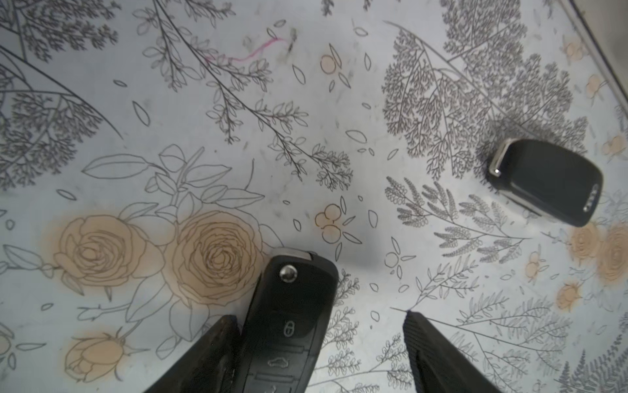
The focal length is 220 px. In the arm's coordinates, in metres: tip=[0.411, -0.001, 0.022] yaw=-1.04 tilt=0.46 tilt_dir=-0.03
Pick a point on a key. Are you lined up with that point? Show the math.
Key: at (292, 316)
Where the gripper would land: (317, 322)
Gap right in the picture ≈ -0.012 m
Gap up in the picture ≈ 0.008 m
Picture right, in the arm's axes = (cos(yaw), sin(yaw)) = (cos(-1.04), sin(-1.04)) = (0.506, -0.862)
Picture up, in the arm's axes = (-sin(yaw), cos(yaw)) = (0.862, 0.506)
Move = gap right × picture right + gap up × picture up = -0.012 × (0.506, -0.862) + 0.008 × (0.862, 0.506) = (0.001, 0.014) m
Goal = tip + move = (0.411, -0.001) + (0.001, 0.014) = (0.412, 0.013) m
Distance to move = √(0.001² + 0.014²) = 0.014 m
Lined up (within 0.02 m)? 0.014 < 0.02, so yes
